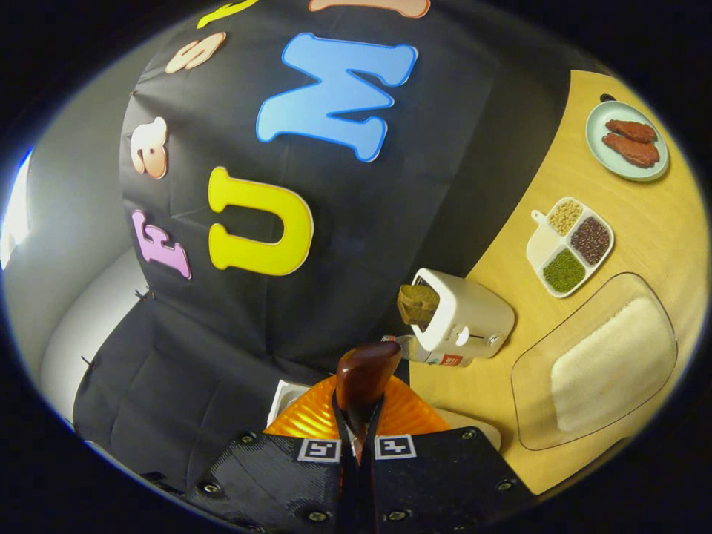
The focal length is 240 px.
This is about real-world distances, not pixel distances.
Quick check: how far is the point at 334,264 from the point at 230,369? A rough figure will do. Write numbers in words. Seventy-four centimetres.
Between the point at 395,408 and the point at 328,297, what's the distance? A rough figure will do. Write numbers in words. Sixty-one centimetres.
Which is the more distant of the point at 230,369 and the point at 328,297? The point at 230,369.
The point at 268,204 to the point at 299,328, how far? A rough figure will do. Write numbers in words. Forty-seven centimetres.
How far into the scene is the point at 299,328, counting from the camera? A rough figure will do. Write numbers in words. Seventy-six centimetres.
